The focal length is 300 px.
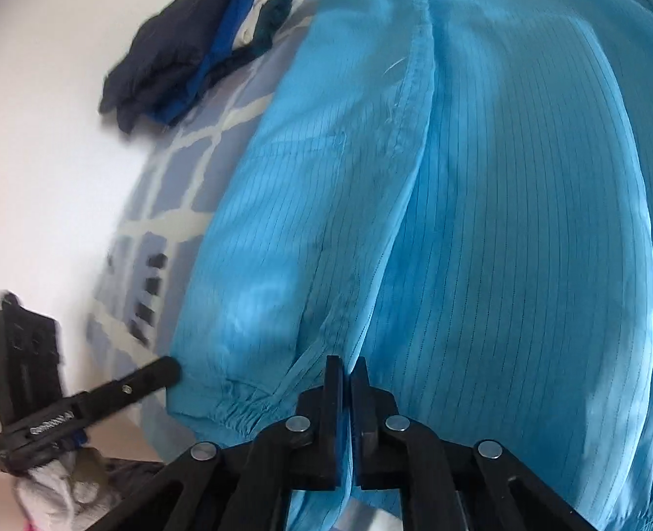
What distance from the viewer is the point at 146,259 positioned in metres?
0.317

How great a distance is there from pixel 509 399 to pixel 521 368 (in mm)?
12

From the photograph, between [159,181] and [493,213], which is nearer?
[493,213]

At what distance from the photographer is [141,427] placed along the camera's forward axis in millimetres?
237

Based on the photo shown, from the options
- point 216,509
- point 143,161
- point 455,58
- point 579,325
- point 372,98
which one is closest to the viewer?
point 216,509

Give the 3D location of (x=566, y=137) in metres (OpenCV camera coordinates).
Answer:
(0.101, -0.058, 0.090)

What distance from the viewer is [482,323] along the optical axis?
98 mm

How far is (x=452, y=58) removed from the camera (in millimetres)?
137

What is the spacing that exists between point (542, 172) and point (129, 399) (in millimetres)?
248

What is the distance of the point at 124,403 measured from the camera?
0.465ft

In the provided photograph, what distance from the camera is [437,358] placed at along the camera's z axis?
10.5cm

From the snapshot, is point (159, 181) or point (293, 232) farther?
point (159, 181)

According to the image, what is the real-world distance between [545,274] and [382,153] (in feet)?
0.315

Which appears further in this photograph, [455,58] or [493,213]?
[455,58]

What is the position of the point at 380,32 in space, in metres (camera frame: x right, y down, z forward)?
(0.042, -0.197, 0.193)

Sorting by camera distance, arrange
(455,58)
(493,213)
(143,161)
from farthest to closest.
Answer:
1. (143,161)
2. (455,58)
3. (493,213)

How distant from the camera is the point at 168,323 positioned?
0.795 ft

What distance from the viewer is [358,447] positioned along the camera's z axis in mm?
66

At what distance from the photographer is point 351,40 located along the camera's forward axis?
0.690ft

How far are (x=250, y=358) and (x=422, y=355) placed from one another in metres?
0.087

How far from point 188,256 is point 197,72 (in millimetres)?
283

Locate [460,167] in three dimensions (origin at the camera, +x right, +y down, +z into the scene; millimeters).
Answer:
(60, -45, 122)

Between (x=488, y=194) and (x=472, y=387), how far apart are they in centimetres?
7.6
